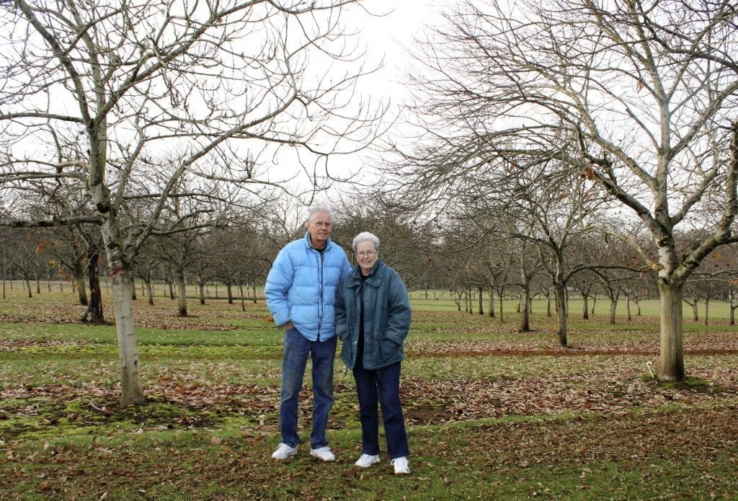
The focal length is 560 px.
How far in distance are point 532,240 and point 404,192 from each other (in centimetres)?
1154

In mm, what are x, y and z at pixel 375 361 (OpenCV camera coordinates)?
(55, 1002, 5047)

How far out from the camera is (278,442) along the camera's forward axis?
581 centimetres

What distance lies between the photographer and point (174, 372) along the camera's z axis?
10.8 m

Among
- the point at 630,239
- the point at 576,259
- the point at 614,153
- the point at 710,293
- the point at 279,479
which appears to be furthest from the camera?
the point at 710,293

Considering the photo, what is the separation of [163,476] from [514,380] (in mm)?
7983

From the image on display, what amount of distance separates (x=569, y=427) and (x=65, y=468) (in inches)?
218

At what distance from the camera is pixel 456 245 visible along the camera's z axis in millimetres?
11656

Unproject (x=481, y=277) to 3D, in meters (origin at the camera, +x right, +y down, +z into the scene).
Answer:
(6.70, 1.59, 33.44)

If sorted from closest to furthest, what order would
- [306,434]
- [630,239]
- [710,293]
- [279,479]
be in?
[279,479]
[306,434]
[630,239]
[710,293]

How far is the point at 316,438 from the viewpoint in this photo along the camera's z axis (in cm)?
538

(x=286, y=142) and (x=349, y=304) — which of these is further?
(x=286, y=142)

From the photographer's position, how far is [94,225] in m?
18.3

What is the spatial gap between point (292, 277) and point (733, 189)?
7155 mm

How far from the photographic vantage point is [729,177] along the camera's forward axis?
8461 mm

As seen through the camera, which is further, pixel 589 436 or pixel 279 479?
pixel 589 436

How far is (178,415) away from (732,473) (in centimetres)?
610

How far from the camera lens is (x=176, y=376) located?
1028 centimetres

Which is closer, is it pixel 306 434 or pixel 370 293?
pixel 370 293

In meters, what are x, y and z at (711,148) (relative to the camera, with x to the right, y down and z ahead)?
(5.59, -1.66, 9.12)

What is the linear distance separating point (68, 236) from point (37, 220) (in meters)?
17.0

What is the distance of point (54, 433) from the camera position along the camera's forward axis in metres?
6.08

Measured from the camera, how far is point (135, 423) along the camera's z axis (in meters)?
6.64
